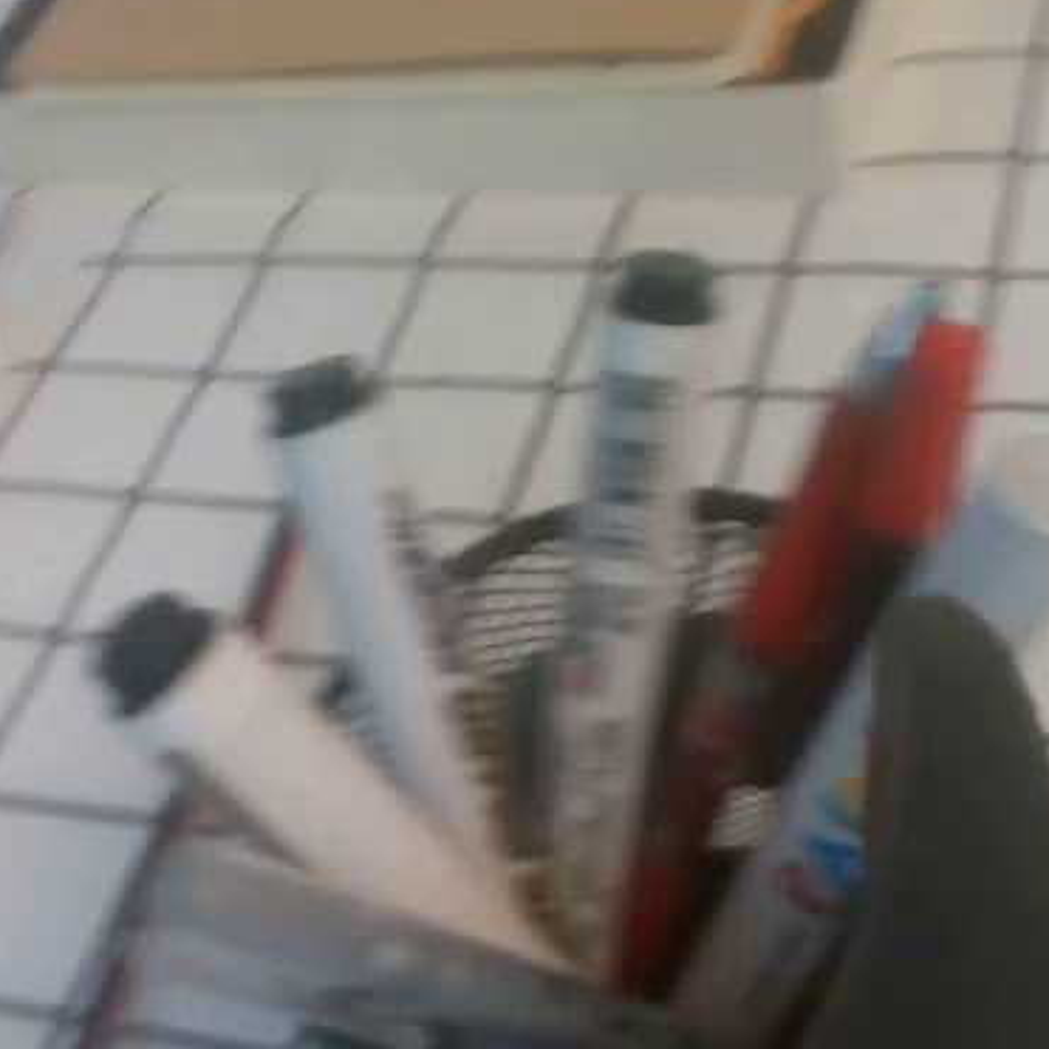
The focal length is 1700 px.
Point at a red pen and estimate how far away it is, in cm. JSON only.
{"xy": [798, 575], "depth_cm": 21.2}
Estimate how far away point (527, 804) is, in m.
0.237
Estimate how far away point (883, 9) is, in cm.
43.8
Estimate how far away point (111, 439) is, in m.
0.427
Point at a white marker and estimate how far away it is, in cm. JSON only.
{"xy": [623, 609], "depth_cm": 22.4}
